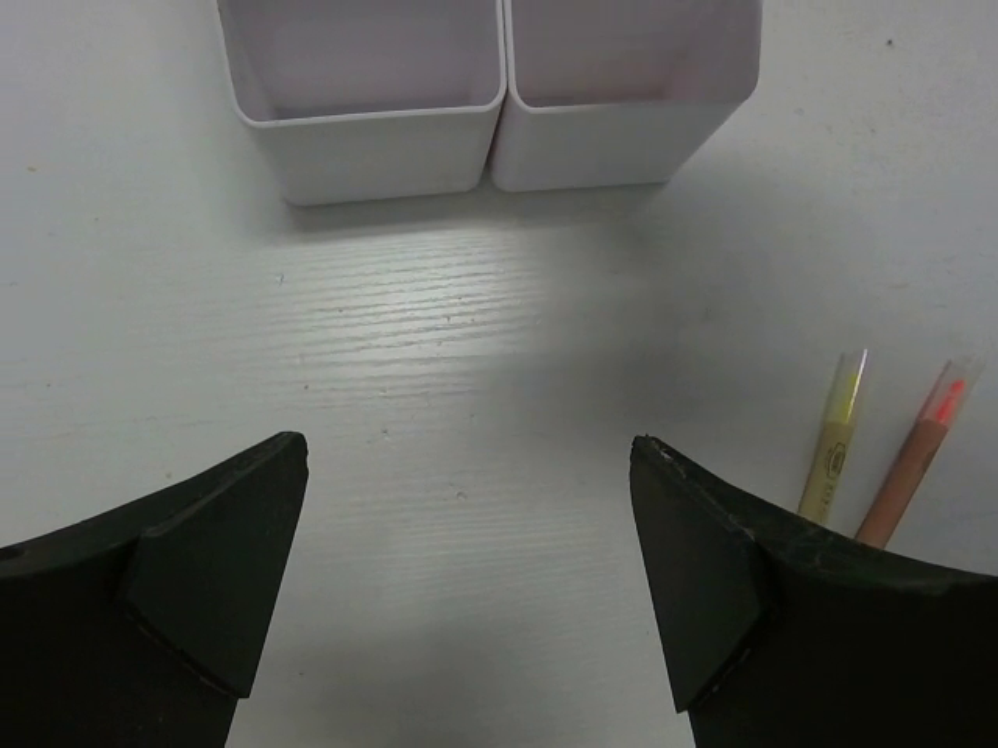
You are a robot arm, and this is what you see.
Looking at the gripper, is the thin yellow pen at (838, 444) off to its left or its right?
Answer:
Horizontally, the thin yellow pen at (838, 444) is offset from the gripper to the right.
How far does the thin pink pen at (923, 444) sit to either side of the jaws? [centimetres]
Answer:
The side offset from the fingertips to the thin pink pen at (923, 444) works out to 21.3 cm to the right.
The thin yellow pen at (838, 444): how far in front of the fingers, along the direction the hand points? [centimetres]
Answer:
The axial distance from the jaws to the thin yellow pen at (838, 444) is 7.4 cm.
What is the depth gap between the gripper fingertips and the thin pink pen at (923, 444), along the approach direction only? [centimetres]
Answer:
Along the gripper's pointing direction, the thin pink pen at (923, 444) lies ahead of the fingertips by 7.9 cm.
